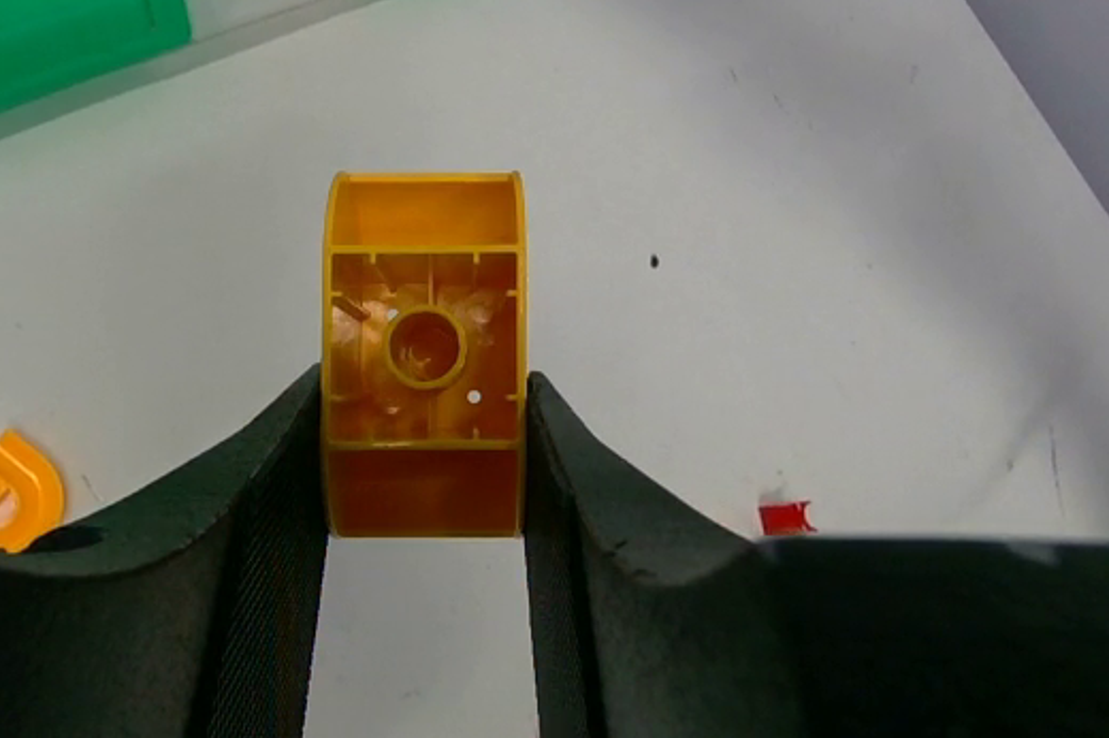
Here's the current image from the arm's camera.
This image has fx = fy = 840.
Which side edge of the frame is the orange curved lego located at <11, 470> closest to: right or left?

left

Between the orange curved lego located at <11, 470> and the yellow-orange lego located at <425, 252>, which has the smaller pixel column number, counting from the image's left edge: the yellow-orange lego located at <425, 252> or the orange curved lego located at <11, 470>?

the orange curved lego

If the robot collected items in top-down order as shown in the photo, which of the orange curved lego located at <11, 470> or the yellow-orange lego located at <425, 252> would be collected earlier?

the yellow-orange lego

